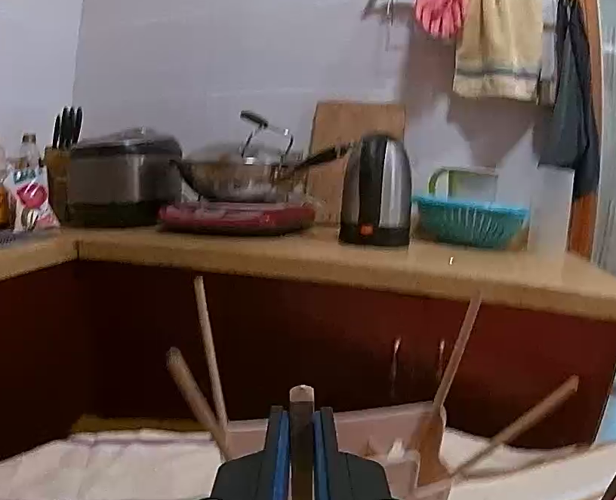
For this image, determine the depth of the point at [334, 265]. (Unit: cm) -> 76.4
For this image, determine the depth of the point at [84, 233]. (Unit: cm) -> 98.9
For this image, determine the depth of the point at [430, 73]. (Unit: cm) -> 121.7
For this image, determine the depth of the point at [52, 161]. (Unit: cm) -> 116.5
For this image, determine the depth of the point at [414, 426]. (Unit: cm) -> 36.5
For this image, determine the depth of the point at [309, 20]. (Unit: cm) -> 128.1
Give me the depth of the point at [156, 30]. (Unit: cm) -> 141.6
Taking depth into account, what's the distance between the point at [156, 30] and the point at [430, 73] (cm)? -> 91.2
